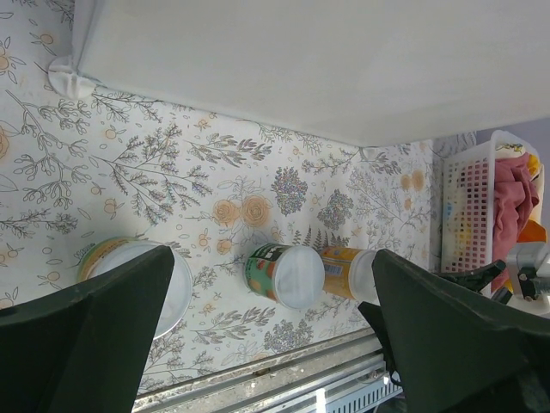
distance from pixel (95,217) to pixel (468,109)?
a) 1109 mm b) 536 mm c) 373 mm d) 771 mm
c

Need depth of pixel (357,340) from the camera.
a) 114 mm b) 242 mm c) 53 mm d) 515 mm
d

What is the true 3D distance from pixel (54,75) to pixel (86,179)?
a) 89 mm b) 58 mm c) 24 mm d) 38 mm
a

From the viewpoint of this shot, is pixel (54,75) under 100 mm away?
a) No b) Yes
a

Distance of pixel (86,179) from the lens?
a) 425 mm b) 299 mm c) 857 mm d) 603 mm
b

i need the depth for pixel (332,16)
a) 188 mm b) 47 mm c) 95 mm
a

